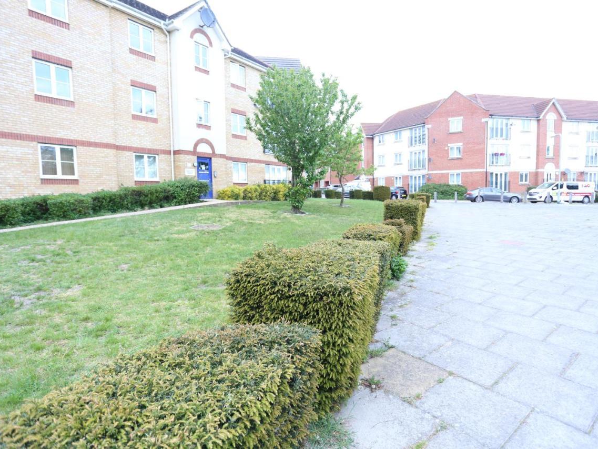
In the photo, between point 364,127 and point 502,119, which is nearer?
point 502,119

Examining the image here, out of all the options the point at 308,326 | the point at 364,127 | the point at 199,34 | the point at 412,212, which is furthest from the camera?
the point at 364,127

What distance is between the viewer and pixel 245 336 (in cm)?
213

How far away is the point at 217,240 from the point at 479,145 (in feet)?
134

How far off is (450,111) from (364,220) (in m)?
35.4

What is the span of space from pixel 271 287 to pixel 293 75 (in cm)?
1264

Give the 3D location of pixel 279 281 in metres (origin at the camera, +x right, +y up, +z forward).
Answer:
(-0.15, -0.45, 2.78)

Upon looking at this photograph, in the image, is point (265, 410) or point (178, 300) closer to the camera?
point (265, 410)

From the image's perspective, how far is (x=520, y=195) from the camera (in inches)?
1266

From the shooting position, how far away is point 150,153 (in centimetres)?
1802

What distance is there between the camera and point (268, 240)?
28.9ft

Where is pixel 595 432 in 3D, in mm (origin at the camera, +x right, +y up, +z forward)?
(2062, -1449, 2374)

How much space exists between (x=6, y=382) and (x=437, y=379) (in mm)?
3662

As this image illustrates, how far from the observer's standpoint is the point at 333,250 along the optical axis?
362 cm

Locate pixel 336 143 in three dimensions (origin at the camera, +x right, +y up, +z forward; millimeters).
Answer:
(1979, 4239, 18272)

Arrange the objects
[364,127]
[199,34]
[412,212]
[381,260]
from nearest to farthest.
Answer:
[381,260] → [412,212] → [199,34] → [364,127]

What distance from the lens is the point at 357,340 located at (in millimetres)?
2653

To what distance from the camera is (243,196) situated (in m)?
19.0

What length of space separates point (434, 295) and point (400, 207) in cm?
445

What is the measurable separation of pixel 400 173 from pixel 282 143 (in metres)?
36.9

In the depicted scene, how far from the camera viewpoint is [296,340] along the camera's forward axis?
82.5 inches

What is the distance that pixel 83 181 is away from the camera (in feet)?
50.4

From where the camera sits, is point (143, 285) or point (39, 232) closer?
point (143, 285)
